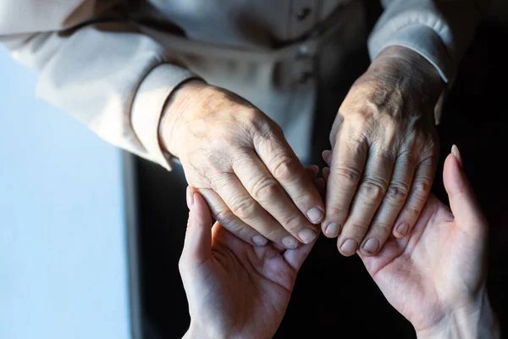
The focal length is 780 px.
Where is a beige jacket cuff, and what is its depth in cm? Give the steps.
Position in the image: (155, 108)
Edge pixels: (150, 158), (164, 63)
Size in pixels = √((164 − 150)² + (158 − 63)²) = 96 px
Actual size ≈ 8.5 cm
Distance from the camera = focal length × actual size / size in pixels = 780 × 8.5 / 96 = 69.1 cm
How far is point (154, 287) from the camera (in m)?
0.838
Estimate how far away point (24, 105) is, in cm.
81.0
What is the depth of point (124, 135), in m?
0.713
